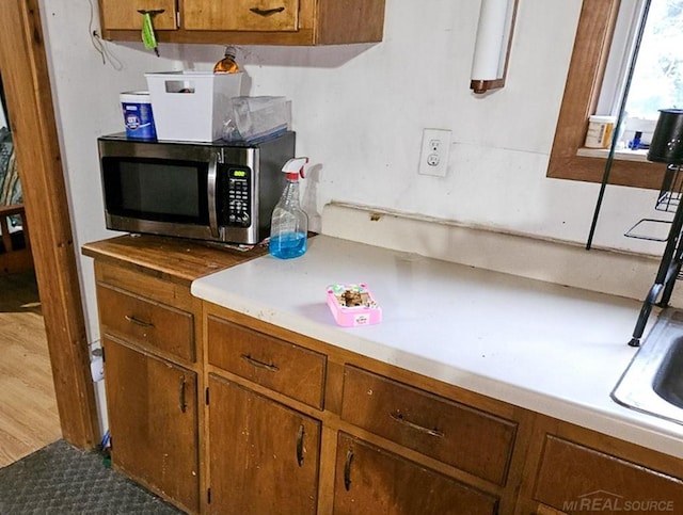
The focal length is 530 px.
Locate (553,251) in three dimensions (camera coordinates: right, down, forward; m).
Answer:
(0.56, -0.02, 1.40)

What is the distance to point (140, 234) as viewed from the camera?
1597 millimetres

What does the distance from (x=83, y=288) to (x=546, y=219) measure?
1493mm

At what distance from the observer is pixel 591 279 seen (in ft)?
4.51

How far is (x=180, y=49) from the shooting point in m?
1.91

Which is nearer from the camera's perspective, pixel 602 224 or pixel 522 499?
pixel 522 499

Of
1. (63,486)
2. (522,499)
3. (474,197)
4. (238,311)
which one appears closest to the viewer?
(522,499)

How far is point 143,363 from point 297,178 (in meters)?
0.70

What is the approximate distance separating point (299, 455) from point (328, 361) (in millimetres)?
287

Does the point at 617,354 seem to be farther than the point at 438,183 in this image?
No

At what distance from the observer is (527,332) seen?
3.75 feet

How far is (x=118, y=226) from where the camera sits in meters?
1.60

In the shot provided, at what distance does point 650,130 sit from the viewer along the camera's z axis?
1.35 meters

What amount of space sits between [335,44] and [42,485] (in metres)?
1.72

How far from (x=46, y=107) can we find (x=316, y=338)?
1.09 meters

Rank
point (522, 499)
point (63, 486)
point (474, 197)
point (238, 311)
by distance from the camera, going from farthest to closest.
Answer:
point (63, 486)
point (474, 197)
point (238, 311)
point (522, 499)

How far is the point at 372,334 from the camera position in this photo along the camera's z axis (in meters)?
1.10

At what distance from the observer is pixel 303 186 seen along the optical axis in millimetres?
1804

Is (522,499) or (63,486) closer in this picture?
(522,499)

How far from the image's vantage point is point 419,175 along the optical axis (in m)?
1.59

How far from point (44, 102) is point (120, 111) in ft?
0.85

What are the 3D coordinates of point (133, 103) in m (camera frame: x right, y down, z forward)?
(-0.59, -0.44, 1.51)

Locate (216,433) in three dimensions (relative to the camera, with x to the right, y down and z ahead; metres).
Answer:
(-0.34, 0.48, 1.45)
